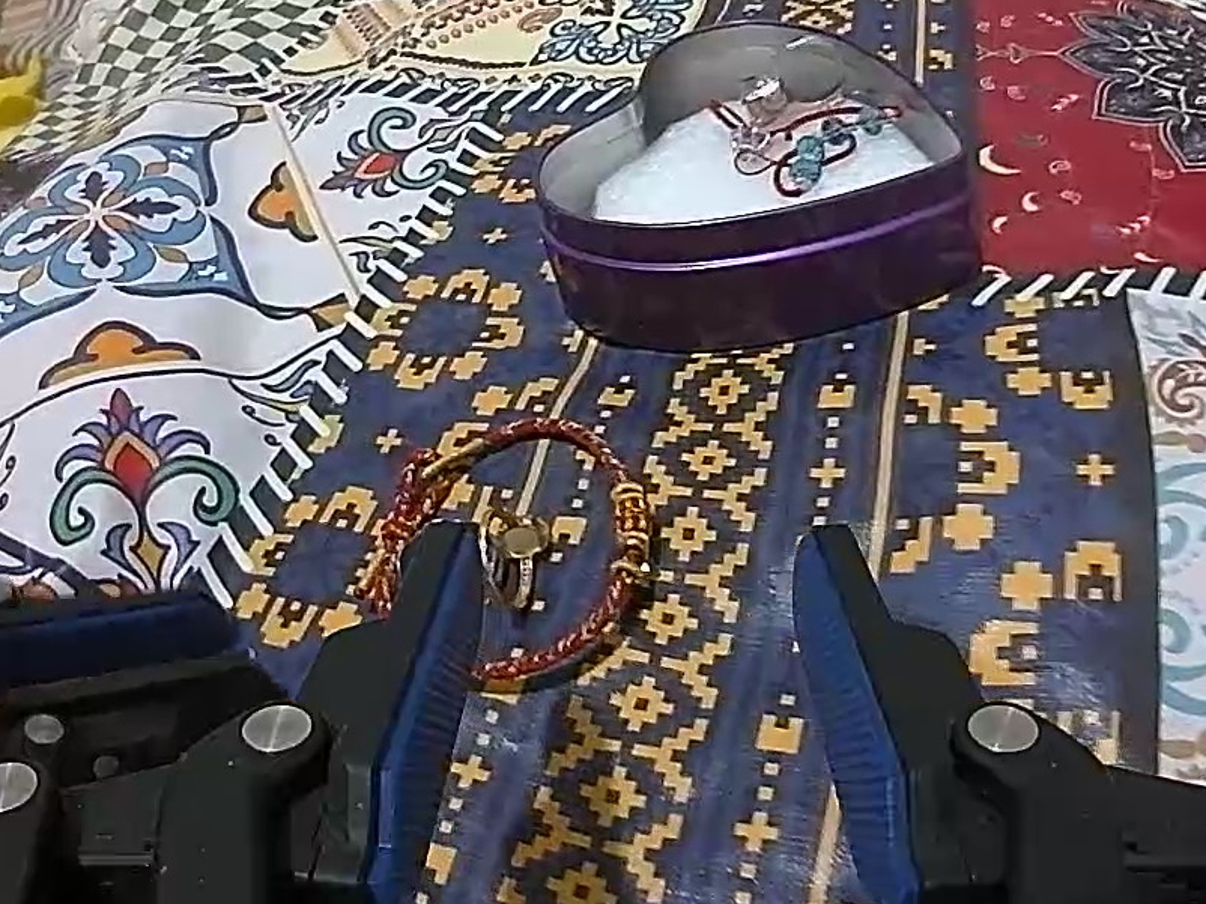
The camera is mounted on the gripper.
### Is the purple heart-shaped box's width under 7.6 cm?
no

